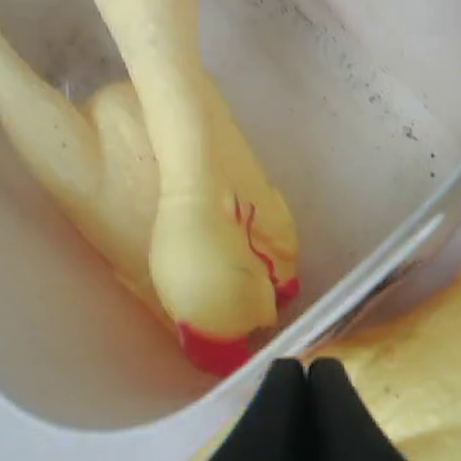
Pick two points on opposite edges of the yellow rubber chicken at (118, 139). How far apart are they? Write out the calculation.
Real span ~ 8.1 cm
Edges: (40, 181), (217, 88)
Apparent span = sqrt((217 - 40)**2 + (181 - 88)**2) = 200 px
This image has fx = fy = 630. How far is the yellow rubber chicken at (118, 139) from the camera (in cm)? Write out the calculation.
Depth = focal length * real span / apparent span = 630 * 8.1 / 200 = 25.5 cm
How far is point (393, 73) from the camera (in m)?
0.300
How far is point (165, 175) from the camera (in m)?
0.223
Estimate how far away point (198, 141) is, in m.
0.225
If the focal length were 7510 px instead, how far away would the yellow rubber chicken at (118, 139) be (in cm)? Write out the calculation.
Depth = focal length * real span / apparent span = 7510 * 8.1 / 200 = 304.2 cm
